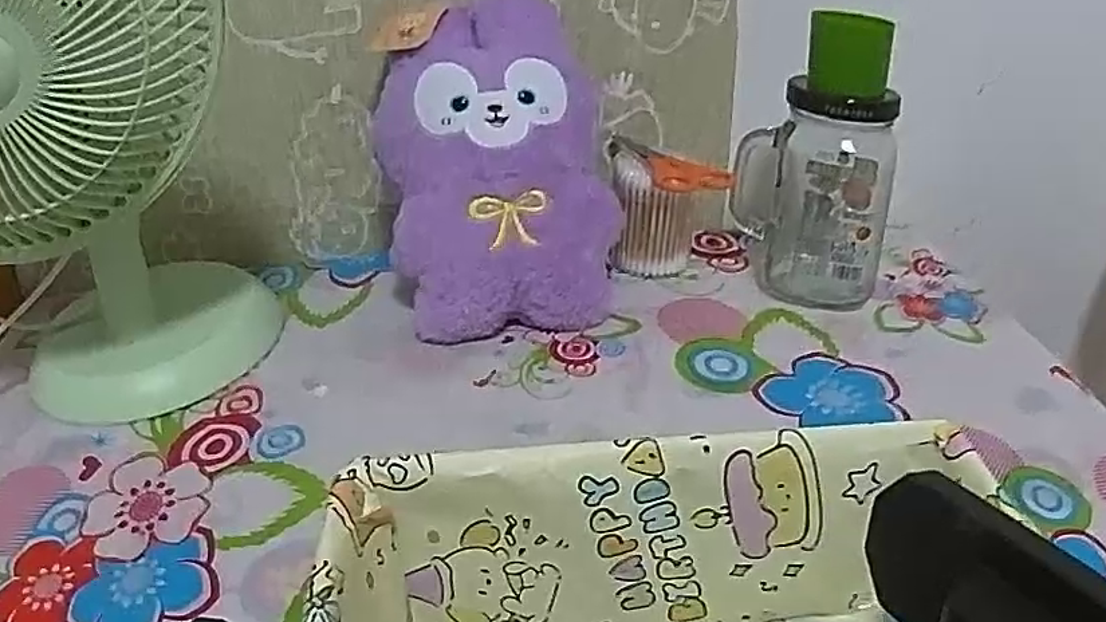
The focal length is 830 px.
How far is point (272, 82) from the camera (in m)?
0.50
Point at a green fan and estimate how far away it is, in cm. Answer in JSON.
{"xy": [15, 14], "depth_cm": 25.0}
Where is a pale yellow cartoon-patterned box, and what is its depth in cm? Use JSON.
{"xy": [453, 558], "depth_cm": 24.7}
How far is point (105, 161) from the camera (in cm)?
31.3
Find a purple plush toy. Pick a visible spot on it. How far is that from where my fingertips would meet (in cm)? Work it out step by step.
Where the fingertips would meet: pixel (591, 607), depth ≈ 13.1 cm
Purple plush toy: pixel (506, 232), depth ≈ 45.4 cm
Forward = object depth - fingertip depth = 45.4 - 13.1 = 32.3 cm
Right of the fingertips ≈ -4.8 cm
Down from the fingertips ≈ -12.4 cm
Distance = √(forward² + right² + down²) = √(32.3² + (-4.8)² + (-12.4)²) = 34.9 cm
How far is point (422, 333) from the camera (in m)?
0.48
